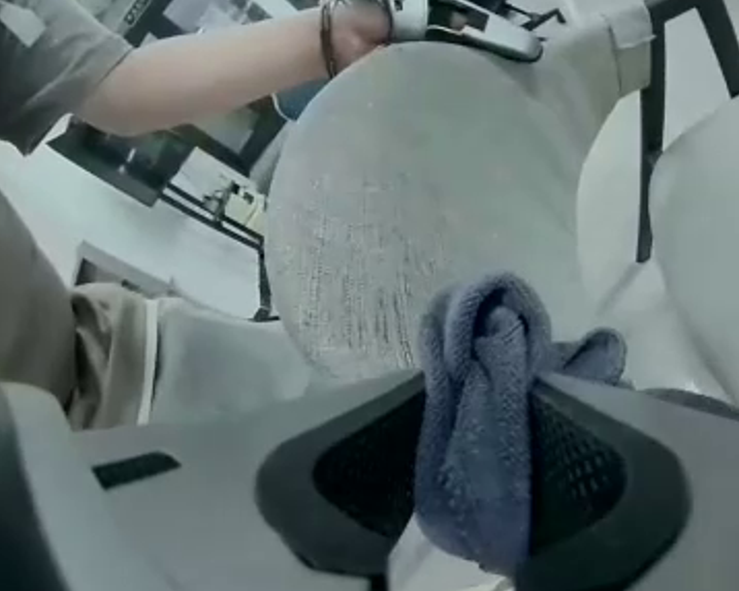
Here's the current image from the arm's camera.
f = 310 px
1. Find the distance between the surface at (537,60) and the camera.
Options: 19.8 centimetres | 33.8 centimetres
19.8 centimetres
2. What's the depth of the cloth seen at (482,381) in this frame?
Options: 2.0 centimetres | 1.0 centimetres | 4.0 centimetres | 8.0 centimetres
8.0 centimetres
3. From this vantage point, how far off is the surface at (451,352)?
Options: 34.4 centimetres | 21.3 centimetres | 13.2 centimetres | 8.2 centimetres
8.2 centimetres
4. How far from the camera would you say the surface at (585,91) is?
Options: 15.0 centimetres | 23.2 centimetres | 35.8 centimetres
23.2 centimetres
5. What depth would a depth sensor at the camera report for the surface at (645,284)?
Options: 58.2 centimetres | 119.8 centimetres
58.2 centimetres
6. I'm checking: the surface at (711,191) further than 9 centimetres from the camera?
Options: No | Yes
Yes
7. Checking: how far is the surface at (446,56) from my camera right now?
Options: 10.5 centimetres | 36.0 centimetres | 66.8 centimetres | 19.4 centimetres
19.4 centimetres
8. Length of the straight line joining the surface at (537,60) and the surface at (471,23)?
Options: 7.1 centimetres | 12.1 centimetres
7.1 centimetres
